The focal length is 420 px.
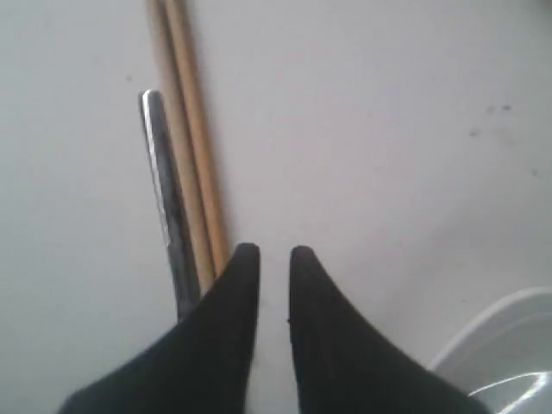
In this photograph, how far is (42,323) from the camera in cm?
22.0

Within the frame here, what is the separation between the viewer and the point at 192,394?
62 millimetres

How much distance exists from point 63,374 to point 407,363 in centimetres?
20.6

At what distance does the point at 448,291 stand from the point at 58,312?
20.1 cm

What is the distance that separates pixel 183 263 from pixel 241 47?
0.370 feet

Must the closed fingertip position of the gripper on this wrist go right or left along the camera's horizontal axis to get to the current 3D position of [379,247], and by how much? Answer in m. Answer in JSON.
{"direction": "right", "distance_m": 0.054}

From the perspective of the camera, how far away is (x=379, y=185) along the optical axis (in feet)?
0.720

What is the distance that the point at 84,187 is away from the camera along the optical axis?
219 millimetres

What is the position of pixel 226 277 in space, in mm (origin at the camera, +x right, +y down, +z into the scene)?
(-13, 23, 112)

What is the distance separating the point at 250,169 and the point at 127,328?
4.06 inches

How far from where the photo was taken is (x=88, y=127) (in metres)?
0.218

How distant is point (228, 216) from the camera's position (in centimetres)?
21.8

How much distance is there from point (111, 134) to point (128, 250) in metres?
0.060

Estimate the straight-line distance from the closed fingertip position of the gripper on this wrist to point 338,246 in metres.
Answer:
0.105

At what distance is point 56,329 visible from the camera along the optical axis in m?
0.220

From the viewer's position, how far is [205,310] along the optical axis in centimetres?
9.3

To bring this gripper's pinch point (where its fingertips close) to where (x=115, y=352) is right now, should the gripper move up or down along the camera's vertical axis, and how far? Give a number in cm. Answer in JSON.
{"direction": "down", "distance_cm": 5.2}

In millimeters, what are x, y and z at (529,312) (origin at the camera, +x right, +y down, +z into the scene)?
(131, 63, 221)

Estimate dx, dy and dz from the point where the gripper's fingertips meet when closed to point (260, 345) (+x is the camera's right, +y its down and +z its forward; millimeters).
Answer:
(-7, 48, 100)

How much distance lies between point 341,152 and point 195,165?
0.075 meters

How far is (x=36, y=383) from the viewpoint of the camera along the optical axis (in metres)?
0.221

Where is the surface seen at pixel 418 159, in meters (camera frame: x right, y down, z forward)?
(0.074, -0.015, 0.219)
